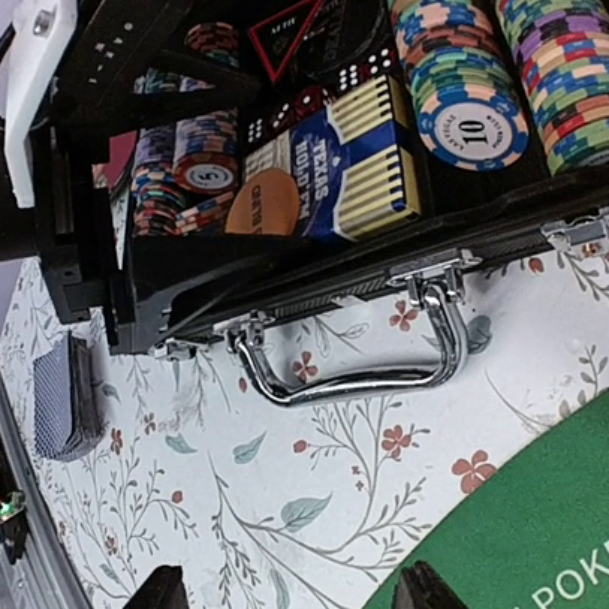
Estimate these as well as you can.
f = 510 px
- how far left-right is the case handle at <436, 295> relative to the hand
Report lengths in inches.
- right by 2.0 in
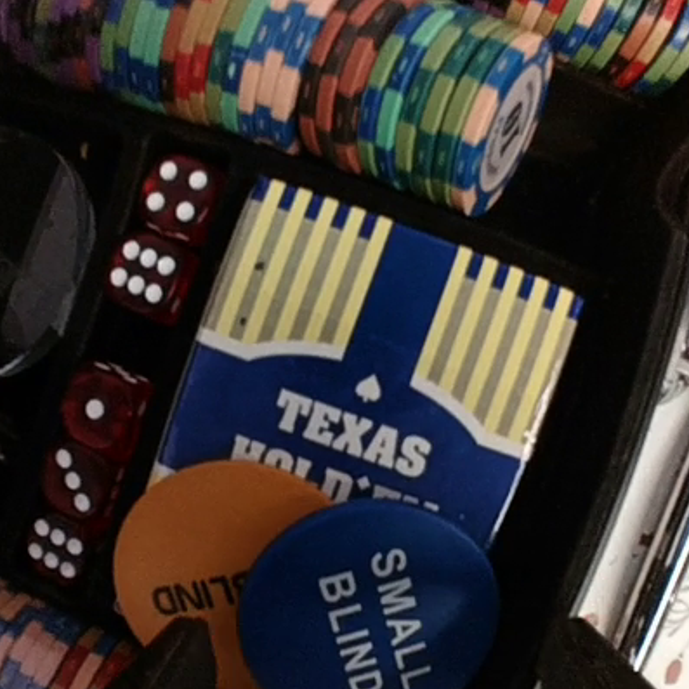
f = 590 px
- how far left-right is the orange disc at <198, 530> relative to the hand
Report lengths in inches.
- left by 1.3 in
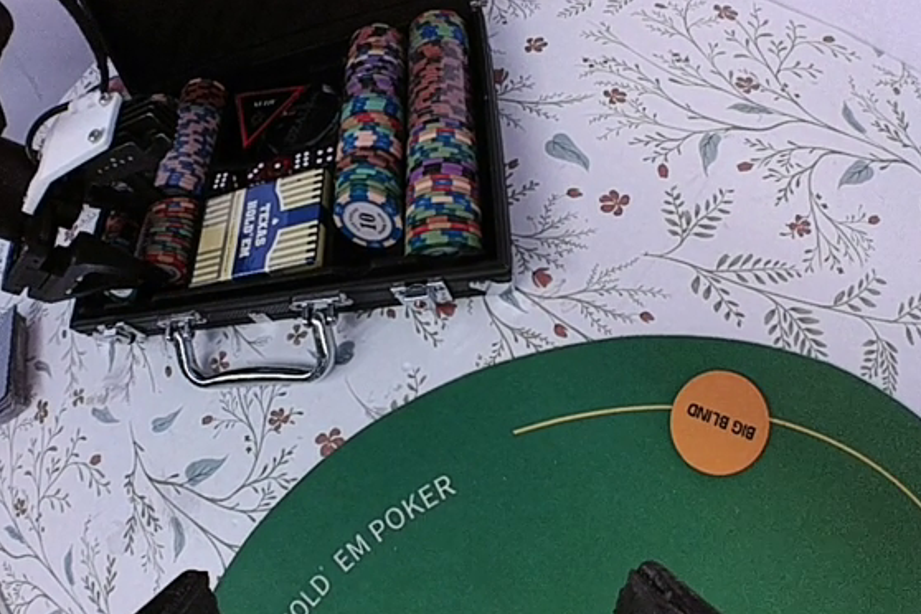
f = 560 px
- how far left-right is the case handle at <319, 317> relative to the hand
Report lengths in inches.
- left by 1.9 in
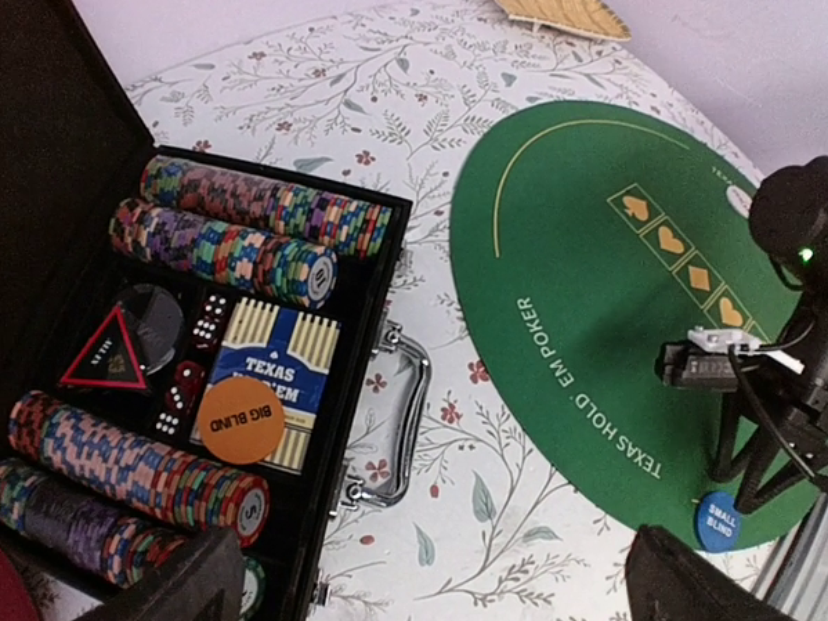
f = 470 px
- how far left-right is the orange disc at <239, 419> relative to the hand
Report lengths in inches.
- left by 4.1 in
